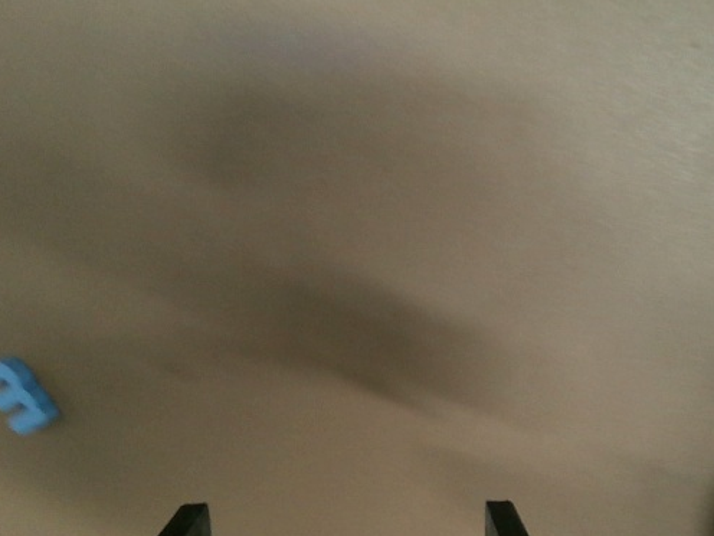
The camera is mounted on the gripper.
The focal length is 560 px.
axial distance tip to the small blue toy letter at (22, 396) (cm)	10.6
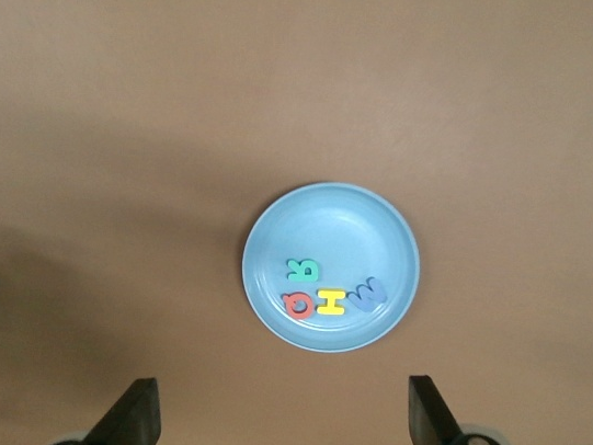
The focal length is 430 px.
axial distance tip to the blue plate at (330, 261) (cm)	32.6
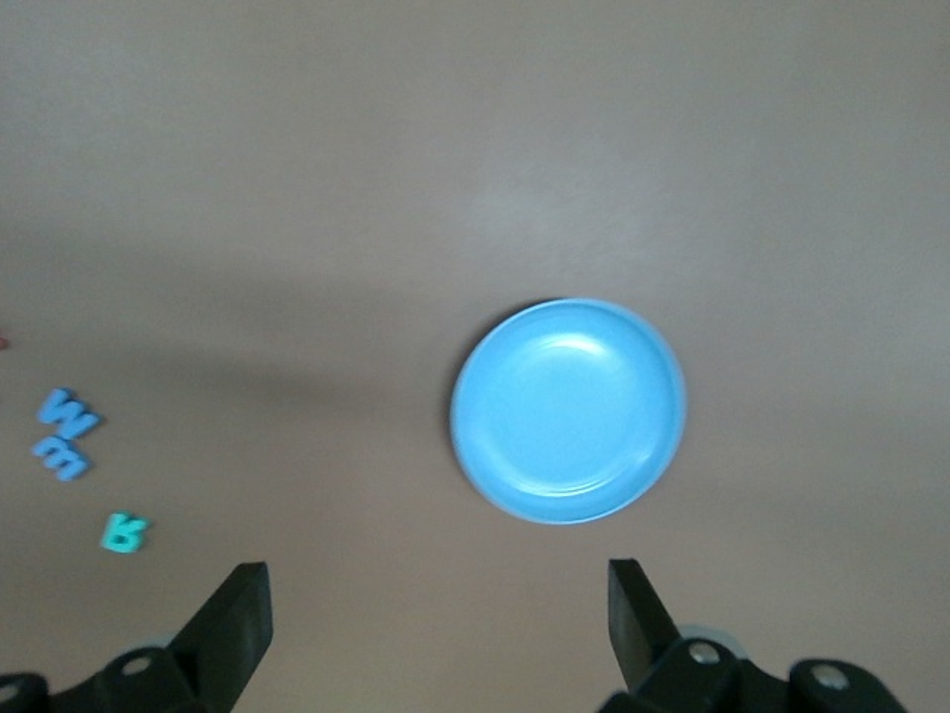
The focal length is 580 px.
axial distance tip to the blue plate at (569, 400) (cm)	33.7
